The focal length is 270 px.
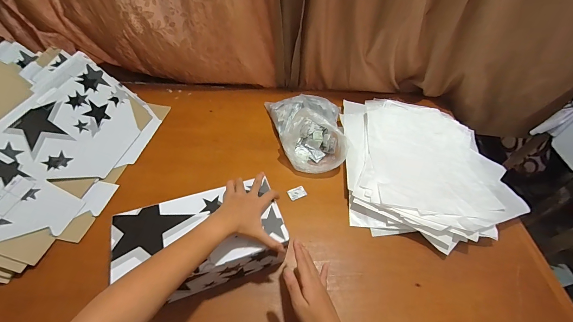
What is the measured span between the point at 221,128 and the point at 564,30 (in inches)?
34.72

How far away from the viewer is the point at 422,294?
52.6cm

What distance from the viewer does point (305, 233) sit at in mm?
588

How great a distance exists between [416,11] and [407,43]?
0.089 metres

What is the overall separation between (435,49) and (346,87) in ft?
0.853

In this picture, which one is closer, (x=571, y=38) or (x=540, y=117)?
(x=571, y=38)

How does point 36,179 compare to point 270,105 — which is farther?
point 270,105

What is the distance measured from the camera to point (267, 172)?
26.93 inches

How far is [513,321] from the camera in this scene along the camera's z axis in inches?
19.53

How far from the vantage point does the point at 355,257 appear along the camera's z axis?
1.845ft

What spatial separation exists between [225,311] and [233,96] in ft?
1.956

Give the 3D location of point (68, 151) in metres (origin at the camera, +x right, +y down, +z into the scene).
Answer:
(-0.462, -0.020, 0.574)

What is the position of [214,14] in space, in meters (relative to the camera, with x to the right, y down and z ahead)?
(-0.173, -0.355, 0.657)

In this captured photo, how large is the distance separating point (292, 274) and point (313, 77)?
0.647 m

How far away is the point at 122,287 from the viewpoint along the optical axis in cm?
30.1

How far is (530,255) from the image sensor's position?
1.886 ft

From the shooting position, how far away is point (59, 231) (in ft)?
1.768

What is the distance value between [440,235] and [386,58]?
1.601 feet

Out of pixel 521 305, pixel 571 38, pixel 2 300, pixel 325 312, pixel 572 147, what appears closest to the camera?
pixel 325 312

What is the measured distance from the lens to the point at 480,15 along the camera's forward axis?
0.664m

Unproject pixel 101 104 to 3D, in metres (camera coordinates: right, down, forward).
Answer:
(-0.441, -0.134, 0.645)

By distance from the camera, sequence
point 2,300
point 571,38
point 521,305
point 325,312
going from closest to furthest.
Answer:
point 325,312
point 2,300
point 521,305
point 571,38

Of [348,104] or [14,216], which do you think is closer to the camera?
[14,216]
